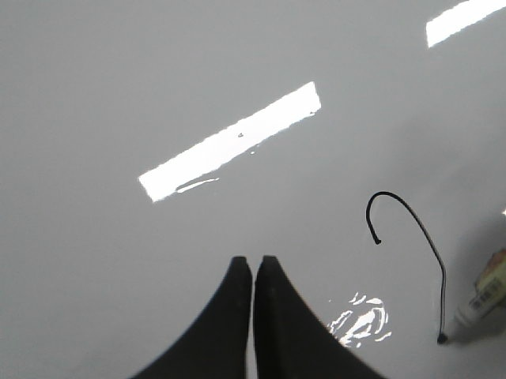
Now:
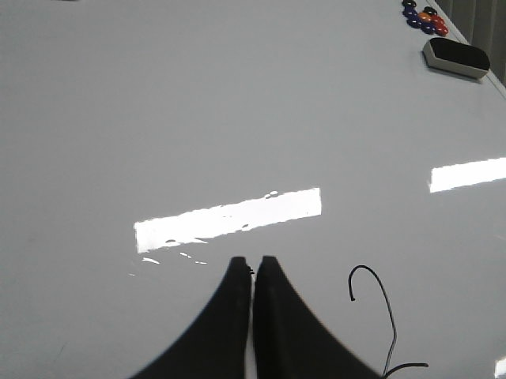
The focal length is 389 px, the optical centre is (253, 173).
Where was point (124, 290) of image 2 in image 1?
[68, 333]
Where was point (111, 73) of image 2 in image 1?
out of view
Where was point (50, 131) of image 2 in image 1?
out of view
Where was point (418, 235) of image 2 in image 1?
[445, 126]
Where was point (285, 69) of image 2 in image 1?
out of view
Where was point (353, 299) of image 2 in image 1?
[378, 242]
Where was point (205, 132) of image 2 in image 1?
[123, 73]
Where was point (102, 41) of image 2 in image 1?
out of view
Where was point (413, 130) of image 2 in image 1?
out of view
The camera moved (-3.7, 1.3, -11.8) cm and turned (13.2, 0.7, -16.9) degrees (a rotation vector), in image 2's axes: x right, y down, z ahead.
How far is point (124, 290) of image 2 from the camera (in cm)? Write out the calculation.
Same point in image 1: (68, 333)
Lens distortion: small
Corrected for the turn = (68, 333) rotated by (-13.2, -0.7, 16.9) degrees = (-17, 378)
Shift in x = -17 - 124 = -141 px
Pixels from centre = -17 - 253 = -270 px
Depth = (focal length * move right - pixels from centre * move ahead) / shift = (389 * (-3.7) - (-270) * (-11.8)) / (-141) = (-1439.3 - 3186) / (-141) = -4625.3 / (-141) = 32.8 cm
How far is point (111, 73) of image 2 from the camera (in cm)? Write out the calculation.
Same point in image 1: out of view, so can't triangulate
Depth ~ 45.7 cm
